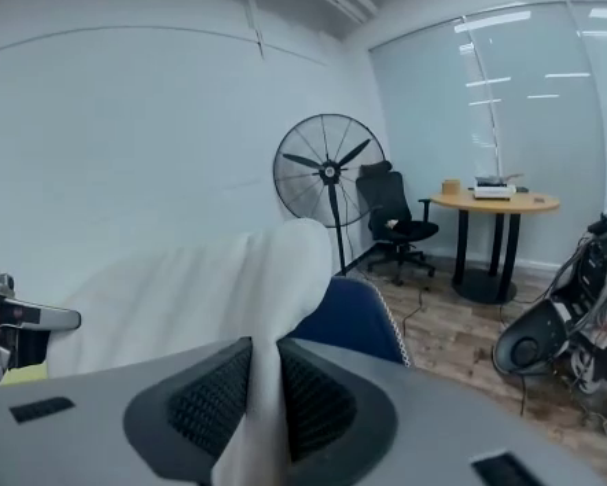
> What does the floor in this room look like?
The floor has a brown wood-plank look.
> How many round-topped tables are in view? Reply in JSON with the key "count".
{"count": 1}
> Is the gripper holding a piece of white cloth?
Yes, white cloth is held between the gripper's jaws.
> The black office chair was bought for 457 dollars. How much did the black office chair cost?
The black office chair cost 457 dollars.
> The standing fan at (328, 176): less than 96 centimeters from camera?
No.
